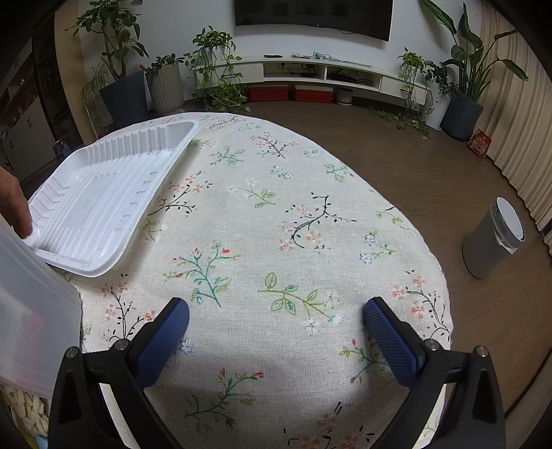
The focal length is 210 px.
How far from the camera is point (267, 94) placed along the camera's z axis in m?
1.456

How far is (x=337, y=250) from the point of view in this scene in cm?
13.6

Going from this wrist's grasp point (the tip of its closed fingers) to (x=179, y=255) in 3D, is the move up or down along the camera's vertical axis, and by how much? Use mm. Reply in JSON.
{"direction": "up", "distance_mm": 26}

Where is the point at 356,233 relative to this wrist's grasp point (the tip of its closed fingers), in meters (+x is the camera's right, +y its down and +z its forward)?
(0.055, -0.041, 0.014)

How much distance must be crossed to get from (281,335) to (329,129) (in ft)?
4.543

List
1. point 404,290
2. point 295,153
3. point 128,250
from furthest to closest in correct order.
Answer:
1. point 295,153
2. point 128,250
3. point 404,290

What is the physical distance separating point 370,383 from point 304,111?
1.698m

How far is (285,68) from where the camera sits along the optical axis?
137.8cm

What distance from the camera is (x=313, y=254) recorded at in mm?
134

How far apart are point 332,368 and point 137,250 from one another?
0.152 metres

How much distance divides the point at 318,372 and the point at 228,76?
170.5cm

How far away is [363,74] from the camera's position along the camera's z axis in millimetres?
1371

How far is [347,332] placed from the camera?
0.341ft

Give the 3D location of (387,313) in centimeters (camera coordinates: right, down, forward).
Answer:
(5.3, 3.5, 8.7)

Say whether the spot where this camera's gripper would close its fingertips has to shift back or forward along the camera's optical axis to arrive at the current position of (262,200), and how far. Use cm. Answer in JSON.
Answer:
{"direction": "forward", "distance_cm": 3.3}

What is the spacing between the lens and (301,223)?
149 millimetres

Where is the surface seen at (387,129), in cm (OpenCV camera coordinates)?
(85.3, -84.6, 130.0)

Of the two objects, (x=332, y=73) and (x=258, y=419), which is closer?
(x=258, y=419)

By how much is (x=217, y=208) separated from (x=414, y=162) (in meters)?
1.348

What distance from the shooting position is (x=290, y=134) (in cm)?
22.8

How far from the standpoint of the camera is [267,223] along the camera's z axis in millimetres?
149

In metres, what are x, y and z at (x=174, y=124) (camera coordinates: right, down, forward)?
(-0.122, -0.138, 0.204)

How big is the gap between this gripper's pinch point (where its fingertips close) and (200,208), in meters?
0.092

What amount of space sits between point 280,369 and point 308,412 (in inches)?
1.12

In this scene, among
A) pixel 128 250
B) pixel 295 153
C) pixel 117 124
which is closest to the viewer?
pixel 128 250

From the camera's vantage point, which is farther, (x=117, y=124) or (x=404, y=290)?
(x=117, y=124)

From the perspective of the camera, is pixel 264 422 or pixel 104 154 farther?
pixel 104 154
